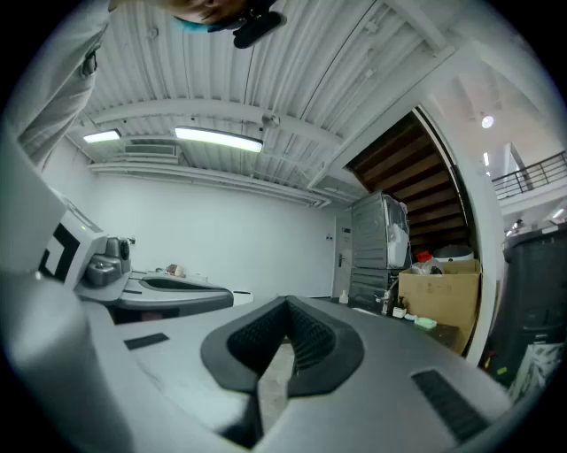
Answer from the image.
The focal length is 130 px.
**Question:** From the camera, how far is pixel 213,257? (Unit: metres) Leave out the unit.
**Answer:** 2.337

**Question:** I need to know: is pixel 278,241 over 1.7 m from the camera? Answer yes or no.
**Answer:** yes

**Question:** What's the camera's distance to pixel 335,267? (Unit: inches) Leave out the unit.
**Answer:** 126.7

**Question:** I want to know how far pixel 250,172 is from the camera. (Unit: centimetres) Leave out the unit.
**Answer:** 272.8

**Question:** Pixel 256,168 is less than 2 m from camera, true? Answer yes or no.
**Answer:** no

